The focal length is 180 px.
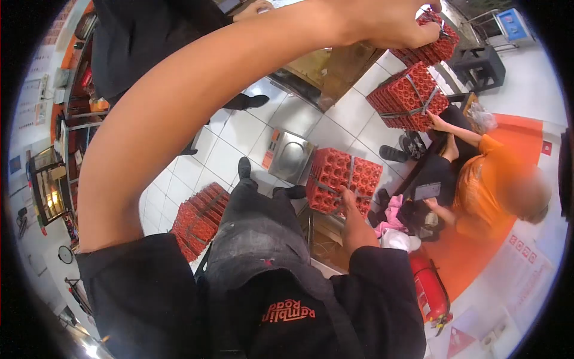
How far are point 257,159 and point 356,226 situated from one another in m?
1.029

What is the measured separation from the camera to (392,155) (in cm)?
126.1

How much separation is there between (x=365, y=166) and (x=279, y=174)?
2.253ft

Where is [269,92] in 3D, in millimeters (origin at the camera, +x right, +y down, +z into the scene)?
(-169, -624, 1289)

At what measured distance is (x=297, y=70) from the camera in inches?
20.07

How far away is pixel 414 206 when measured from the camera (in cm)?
84.1

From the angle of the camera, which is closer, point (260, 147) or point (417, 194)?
point (417, 194)

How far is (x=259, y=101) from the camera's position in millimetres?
1279

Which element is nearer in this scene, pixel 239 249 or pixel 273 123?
pixel 239 249

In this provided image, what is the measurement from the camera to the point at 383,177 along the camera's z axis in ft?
4.467

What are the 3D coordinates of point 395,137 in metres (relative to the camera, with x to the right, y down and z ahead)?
(0.799, -0.291, 1.243)

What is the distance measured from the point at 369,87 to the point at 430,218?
0.986 metres

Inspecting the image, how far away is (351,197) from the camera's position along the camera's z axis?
681 millimetres

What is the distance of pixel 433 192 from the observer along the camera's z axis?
2.312 ft

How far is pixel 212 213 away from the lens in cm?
116.1

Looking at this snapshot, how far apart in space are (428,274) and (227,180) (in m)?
1.606

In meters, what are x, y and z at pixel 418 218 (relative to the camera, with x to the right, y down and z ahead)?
(0.691, 0.238, 0.813)

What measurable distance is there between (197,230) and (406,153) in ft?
5.284

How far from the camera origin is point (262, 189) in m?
1.359

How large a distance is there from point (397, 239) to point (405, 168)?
0.697 m

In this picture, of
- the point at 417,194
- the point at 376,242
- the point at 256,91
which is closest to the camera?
the point at 376,242

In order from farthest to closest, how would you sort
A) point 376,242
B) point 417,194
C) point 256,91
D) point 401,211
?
point 256,91 > point 401,211 > point 417,194 > point 376,242
